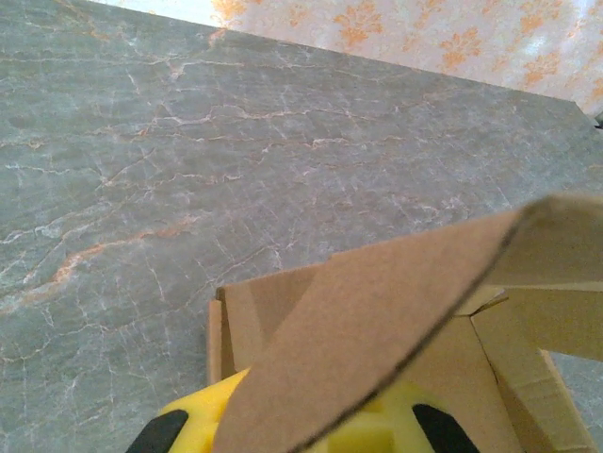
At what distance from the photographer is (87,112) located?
0.273 m

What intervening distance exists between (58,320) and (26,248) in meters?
0.048

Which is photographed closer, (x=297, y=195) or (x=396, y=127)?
(x=297, y=195)

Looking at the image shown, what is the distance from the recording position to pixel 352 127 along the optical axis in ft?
1.190

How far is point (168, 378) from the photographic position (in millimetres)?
196

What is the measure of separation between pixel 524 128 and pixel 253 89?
358 millimetres

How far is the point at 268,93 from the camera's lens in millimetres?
351

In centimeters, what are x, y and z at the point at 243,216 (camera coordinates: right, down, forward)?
(-3.8, -0.8, 26.7)

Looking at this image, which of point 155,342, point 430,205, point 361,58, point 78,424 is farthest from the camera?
point 361,58

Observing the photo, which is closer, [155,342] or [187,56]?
[155,342]

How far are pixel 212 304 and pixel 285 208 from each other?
0.097 meters

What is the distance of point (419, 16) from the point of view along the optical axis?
1.360 feet

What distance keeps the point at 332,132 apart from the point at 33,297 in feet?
0.864

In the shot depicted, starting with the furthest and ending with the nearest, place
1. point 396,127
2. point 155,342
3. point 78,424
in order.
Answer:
point 396,127, point 155,342, point 78,424

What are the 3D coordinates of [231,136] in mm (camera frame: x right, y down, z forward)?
(-54, -75, 306)

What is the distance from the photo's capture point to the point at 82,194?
9.34 inches

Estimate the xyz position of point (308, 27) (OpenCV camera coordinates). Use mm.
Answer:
(13, -218, 404)

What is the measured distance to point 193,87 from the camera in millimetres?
324

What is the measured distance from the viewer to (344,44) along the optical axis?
0.427 m

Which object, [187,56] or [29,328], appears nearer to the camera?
[29,328]

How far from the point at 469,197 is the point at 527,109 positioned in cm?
25.1

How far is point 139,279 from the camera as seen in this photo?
0.721 ft

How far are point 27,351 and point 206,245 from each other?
10.9 cm
